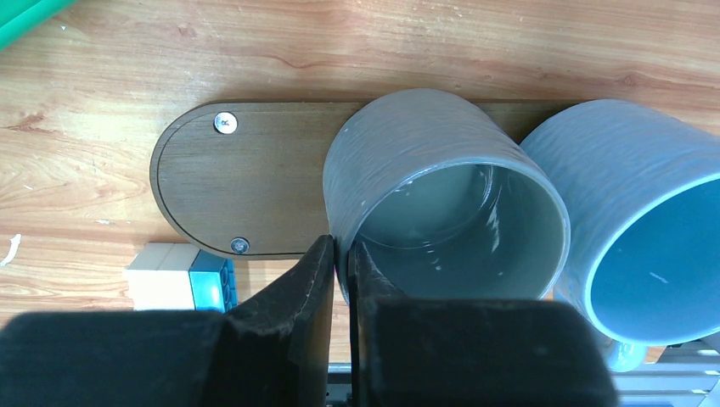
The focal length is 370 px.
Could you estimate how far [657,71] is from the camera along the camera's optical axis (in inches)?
8.76

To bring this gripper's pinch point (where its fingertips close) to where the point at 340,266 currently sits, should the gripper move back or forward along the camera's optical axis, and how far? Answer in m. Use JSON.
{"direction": "back", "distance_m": 0.042}

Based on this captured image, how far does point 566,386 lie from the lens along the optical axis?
1.20 inches

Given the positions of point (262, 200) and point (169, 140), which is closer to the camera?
point (169, 140)

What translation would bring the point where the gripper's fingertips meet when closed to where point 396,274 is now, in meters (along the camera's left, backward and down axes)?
(-0.027, -0.040, 0.020)

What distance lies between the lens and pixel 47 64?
19.8 cm

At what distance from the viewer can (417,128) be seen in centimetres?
14.5

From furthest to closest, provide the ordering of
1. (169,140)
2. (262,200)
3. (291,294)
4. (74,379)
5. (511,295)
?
(262,200) → (169,140) → (511,295) → (291,294) → (74,379)

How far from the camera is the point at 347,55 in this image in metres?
0.207

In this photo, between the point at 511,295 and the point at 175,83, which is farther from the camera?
the point at 175,83

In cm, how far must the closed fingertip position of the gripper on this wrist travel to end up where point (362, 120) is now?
6.4

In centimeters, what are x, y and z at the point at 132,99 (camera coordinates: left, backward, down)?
(13.0, -21.0, -5.9)

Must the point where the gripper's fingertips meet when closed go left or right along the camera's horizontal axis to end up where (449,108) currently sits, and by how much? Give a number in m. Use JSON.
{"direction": "right", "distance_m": 0.047}

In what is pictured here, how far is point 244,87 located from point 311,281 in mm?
155

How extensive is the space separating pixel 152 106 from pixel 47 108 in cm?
6.0

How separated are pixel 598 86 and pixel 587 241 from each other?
129mm

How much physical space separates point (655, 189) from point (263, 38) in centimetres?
19.5

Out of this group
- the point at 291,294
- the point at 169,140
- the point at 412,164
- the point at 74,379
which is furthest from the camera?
the point at 169,140

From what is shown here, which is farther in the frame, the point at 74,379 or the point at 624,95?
the point at 624,95

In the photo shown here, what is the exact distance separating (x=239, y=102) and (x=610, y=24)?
8.43 inches

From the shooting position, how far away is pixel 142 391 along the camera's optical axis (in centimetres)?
3.0

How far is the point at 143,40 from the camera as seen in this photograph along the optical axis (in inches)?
7.72

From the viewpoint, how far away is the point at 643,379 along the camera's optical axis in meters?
0.368

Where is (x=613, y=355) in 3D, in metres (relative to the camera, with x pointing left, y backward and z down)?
(-0.138, -0.194, 0.083)

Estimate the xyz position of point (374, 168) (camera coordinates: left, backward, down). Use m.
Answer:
(-0.007, -0.138, -0.013)

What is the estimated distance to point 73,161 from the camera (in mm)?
224

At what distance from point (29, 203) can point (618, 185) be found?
1.085 ft
